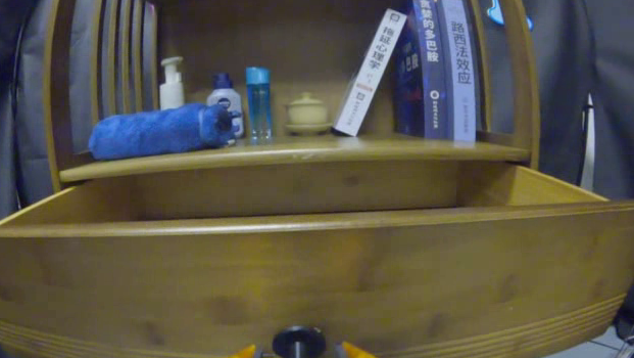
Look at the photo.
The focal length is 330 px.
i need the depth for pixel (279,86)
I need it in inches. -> 25.1 in.
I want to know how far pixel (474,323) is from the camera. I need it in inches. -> 5.7 in.
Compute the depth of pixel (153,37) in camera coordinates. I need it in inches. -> 21.9 in.
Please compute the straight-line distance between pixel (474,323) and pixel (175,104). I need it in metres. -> 0.570 m.
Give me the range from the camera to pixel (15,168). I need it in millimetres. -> 534 mm.
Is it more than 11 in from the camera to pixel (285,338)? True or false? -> False.
